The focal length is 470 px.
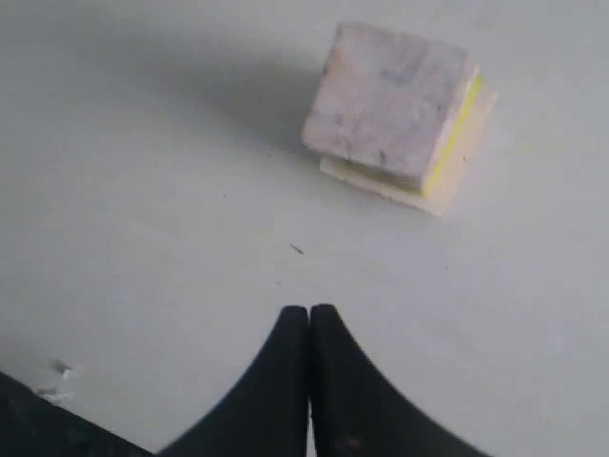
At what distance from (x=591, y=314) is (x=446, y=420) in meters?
0.126

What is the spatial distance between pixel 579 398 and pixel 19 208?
49.5cm

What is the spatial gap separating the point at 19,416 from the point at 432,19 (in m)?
0.509

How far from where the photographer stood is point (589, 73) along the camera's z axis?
32.1cm

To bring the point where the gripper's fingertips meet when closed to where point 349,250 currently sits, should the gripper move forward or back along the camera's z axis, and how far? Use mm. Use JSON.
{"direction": "forward", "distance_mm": 247}

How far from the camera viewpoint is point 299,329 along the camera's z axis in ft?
0.333

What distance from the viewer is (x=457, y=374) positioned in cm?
34.7

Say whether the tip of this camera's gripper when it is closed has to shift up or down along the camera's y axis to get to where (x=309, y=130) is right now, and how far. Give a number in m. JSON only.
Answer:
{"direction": "up", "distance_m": 0.057}

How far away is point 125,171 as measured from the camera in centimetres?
42.0

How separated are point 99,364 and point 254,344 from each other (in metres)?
0.153

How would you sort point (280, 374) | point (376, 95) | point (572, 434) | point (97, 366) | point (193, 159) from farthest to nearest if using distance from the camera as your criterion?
point (97, 366)
point (193, 159)
point (572, 434)
point (376, 95)
point (280, 374)

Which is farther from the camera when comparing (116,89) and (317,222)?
(116,89)

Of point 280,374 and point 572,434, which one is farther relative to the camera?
point 572,434

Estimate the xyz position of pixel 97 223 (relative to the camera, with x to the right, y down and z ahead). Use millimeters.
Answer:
(-186, 12, 428)

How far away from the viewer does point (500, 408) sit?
0.340 meters

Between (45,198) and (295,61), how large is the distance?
10.52 inches

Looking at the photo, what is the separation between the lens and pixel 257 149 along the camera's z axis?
1.267 ft

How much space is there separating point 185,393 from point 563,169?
347mm

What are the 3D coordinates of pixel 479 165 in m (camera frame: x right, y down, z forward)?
(0.127, -0.032, 0.340)

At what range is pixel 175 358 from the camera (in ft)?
1.344

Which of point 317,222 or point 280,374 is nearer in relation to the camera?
point 280,374

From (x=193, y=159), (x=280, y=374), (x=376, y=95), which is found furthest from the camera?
(x=193, y=159)

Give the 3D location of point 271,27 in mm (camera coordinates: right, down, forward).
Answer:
(-25, -148, 382)

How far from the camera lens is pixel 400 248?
35.6 centimetres

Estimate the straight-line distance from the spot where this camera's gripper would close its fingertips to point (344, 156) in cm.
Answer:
5.3

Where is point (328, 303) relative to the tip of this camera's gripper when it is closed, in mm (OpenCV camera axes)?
(19, 40, 251)

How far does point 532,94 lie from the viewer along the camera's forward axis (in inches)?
13.01
